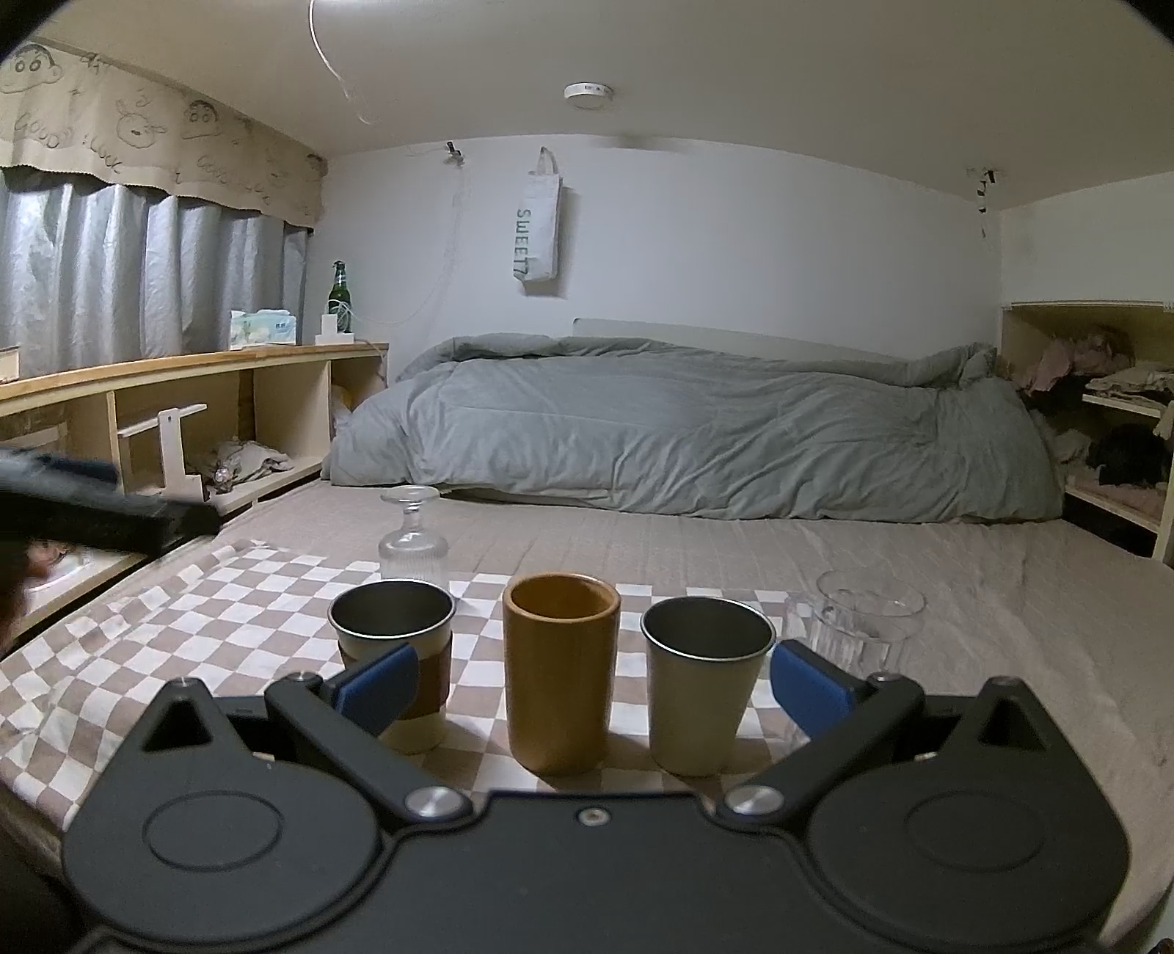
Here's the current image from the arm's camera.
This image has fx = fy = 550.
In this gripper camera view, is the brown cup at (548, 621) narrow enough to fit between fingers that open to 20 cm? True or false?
True
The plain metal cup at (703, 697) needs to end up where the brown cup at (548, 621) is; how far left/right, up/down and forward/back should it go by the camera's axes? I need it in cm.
Left by 9.0 cm, up by 5.0 cm and back by 1.1 cm
